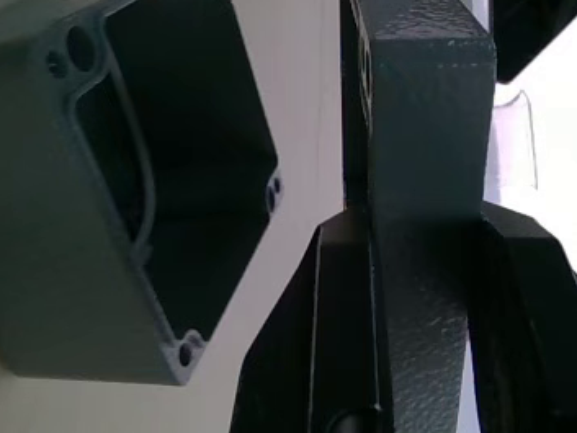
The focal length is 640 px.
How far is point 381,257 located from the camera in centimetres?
8.9

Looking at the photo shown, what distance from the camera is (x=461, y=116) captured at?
3.11 inches

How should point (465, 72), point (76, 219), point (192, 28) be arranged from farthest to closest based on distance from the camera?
1. point (192, 28)
2. point (76, 219)
3. point (465, 72)

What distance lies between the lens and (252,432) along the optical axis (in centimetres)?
6.2

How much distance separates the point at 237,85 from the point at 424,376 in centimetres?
9.5

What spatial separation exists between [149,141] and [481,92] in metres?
0.12

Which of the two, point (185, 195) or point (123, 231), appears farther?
point (185, 195)

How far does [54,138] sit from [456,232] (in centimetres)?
6.1

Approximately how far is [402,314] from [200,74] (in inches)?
3.78

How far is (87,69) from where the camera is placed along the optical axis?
0.339 ft

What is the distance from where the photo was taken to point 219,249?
16.5 centimetres

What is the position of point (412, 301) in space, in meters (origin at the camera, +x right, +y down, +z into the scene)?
(0.018, 0.012, 0.093)

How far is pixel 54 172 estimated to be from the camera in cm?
10.1

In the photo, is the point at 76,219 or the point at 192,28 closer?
the point at 76,219

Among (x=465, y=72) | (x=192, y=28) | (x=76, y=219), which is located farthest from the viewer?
(x=192, y=28)

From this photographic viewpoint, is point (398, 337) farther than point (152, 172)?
No

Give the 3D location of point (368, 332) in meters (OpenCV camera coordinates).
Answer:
(0.009, 0.012, 0.068)

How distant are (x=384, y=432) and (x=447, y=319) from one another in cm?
3.4

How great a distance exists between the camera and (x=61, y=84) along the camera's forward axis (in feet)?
0.32

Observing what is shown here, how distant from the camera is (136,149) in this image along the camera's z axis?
0.17 m

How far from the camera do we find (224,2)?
0.15m

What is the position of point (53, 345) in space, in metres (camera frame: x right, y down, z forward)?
(-0.044, 0.024, 0.122)
